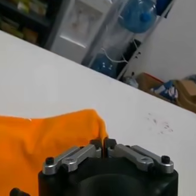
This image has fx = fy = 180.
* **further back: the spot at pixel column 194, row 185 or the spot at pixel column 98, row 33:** the spot at pixel column 98, row 33
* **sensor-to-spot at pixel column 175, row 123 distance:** 624 mm
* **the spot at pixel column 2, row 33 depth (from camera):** 475 mm
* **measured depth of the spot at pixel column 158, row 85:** 2260 mm
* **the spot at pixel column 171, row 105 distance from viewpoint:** 722 mm
